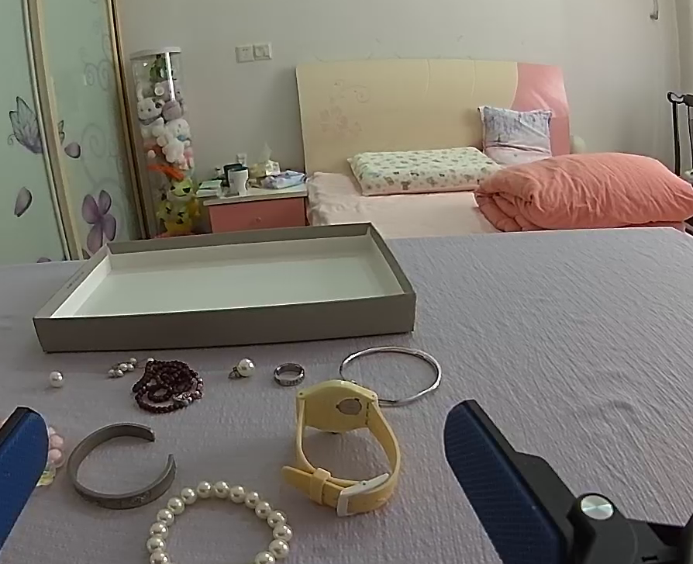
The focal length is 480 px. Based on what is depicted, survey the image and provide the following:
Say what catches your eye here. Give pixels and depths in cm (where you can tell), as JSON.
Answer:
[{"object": "bed", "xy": [481, 187], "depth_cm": 173.1}, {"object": "ring", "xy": [289, 373]}, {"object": "shallow grey tray", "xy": [225, 332], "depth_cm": 37.0}, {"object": "yellow watch", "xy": [346, 444], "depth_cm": 27.4}, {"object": "thin silver bangle", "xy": [392, 377]}, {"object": "nightstand", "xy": [256, 210], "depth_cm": 211.0}]

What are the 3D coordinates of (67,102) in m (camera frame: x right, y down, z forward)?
(-1.042, -0.700, 1.516)

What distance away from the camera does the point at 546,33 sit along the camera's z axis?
226.1 centimetres

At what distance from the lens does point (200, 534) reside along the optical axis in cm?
20.6

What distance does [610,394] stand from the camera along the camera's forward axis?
0.300 meters

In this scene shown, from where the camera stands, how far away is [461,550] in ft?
0.659

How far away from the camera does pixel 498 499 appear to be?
0.283 feet

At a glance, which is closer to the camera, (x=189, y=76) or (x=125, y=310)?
(x=125, y=310)

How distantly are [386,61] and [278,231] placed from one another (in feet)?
6.410

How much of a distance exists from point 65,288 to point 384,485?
37.0 centimetres

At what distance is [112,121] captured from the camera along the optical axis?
6.494ft

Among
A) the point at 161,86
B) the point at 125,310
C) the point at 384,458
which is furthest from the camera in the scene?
the point at 161,86

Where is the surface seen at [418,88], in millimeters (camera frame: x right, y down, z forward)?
(395, -957, 2253)

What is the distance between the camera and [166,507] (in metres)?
0.216

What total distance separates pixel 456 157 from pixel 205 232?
1259 millimetres

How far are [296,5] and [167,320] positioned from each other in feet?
7.310

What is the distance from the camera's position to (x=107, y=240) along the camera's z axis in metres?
1.886

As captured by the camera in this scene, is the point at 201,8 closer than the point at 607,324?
No
